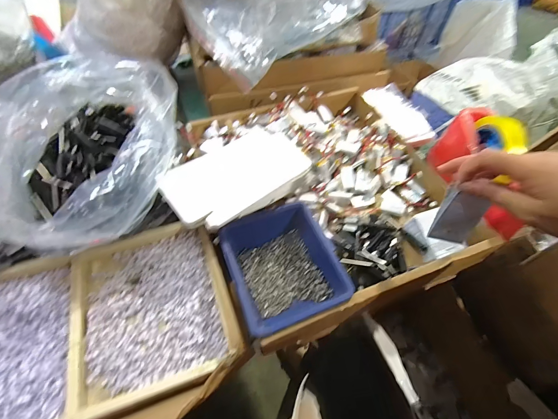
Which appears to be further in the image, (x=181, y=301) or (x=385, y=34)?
(x=385, y=34)

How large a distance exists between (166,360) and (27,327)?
0.164 metres

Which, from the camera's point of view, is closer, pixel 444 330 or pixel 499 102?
pixel 444 330

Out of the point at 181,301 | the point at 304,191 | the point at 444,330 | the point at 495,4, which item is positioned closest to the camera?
the point at 181,301

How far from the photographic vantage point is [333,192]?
44.9 cm

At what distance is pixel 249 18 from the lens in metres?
0.460

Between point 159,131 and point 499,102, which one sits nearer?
point 159,131

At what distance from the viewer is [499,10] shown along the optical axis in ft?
4.201

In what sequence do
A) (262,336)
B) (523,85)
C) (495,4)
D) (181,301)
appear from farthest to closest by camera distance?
1. (495,4)
2. (523,85)
3. (181,301)
4. (262,336)

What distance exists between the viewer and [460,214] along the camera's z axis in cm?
29.4

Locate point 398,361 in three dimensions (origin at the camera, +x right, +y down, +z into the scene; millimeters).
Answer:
(284, 362, 678)

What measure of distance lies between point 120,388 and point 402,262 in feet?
1.183

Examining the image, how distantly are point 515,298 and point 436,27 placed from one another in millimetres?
1366

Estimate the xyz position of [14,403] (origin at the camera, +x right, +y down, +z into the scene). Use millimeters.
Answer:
(-253, 186, 273)

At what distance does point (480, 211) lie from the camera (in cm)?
29.4

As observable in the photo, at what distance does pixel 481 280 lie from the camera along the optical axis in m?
0.768

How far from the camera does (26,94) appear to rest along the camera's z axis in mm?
328

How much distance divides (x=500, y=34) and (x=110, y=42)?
166.1cm

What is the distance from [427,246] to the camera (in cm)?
39.7

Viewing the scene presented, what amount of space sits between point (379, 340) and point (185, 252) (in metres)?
0.561

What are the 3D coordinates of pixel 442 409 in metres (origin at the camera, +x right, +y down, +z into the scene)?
(0.477, 0.584, 0.829)

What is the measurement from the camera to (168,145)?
1.177 feet

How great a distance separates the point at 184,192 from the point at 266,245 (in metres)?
0.131
